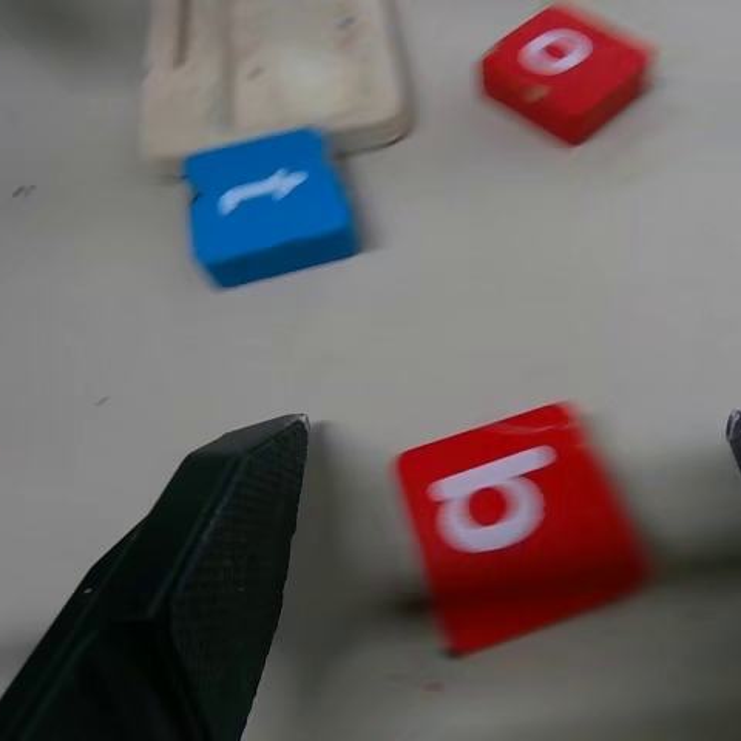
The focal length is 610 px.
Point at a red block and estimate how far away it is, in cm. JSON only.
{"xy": [567, 70], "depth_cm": 13.9}
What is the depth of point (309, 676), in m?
0.087
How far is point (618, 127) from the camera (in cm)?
14.2
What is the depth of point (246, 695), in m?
0.074
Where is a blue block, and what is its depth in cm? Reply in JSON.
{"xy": [272, 212], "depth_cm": 12.1}
